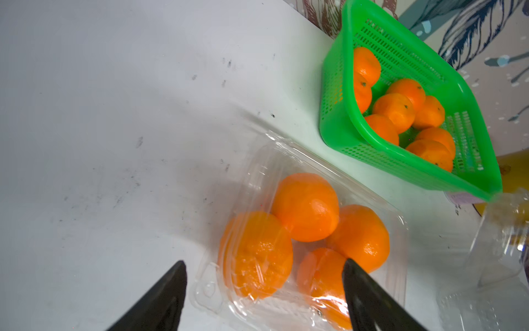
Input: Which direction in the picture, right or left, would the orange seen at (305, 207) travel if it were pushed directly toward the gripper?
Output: left
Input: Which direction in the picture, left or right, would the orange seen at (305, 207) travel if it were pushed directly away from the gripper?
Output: right
